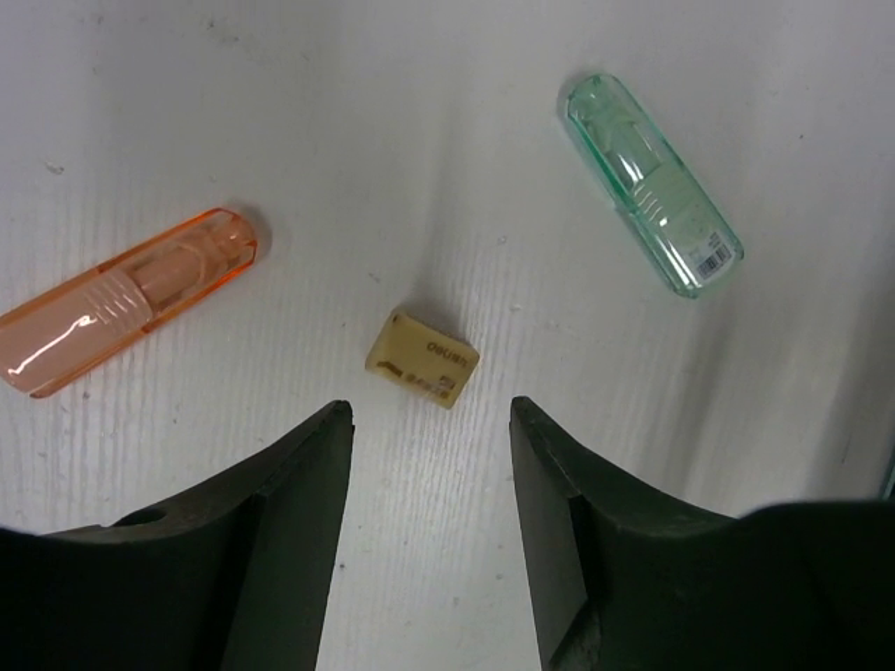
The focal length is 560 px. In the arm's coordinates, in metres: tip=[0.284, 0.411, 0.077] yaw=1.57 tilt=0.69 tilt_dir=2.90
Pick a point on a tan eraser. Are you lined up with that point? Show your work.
Tan eraser: at (423, 358)
Going straight down, the gripper lands at: (413, 376)
Offset right in the picture ~ 0.003 m
Offset up in the picture ~ 0.006 m
Picture right, in the arm's axes = (cos(yaw), sin(yaw)) = (cos(1.57), sin(1.57)) = (0.001, 1.000)
Picture up, in the arm's axes = (-sin(yaw), cos(yaw)) = (-1.000, 0.001)
Move = offset right * picture right + offset up * picture up = 0.003 * (0.001, 1.000) + 0.006 * (-1.000, 0.001) = (-0.006, 0.003) m
Target = tip + move = (0.284, 0.411) + (-0.006, 0.003) = (0.278, 0.414) m
Length of the move = sqrt((-0.006)**2 + 0.003**2) = 0.007 m
Lined up (within 0.02 m)? 0.007 < 0.02, so yes
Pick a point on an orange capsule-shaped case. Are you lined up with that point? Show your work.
Orange capsule-shaped case: at (126, 301)
Going straight down, the gripper lands at: (413, 376)
Offset right in the picture ~ -0.085 m
Offset up in the picture ~ 0.029 m
Picture right, in the arm's axes = (cos(yaw), sin(yaw)) = (cos(1.57), sin(1.57)) = (0.001, 1.000)
Picture up, in the arm's axes = (-sin(yaw), cos(yaw)) = (-1.000, 0.001)
Move = offset right * picture right + offset up * picture up = -0.085 * (0.001, 1.000) + 0.029 * (-1.000, 0.001) = (-0.029, -0.085) m
Target = tip + move = (0.284, 0.411) + (-0.029, -0.085) = (0.255, 0.326) m
Length of the move = sqrt((-0.029)**2 + (-0.085)**2) = 0.090 m
Lined up (within 0.02 m)? 0.090 >= 0.02, so no
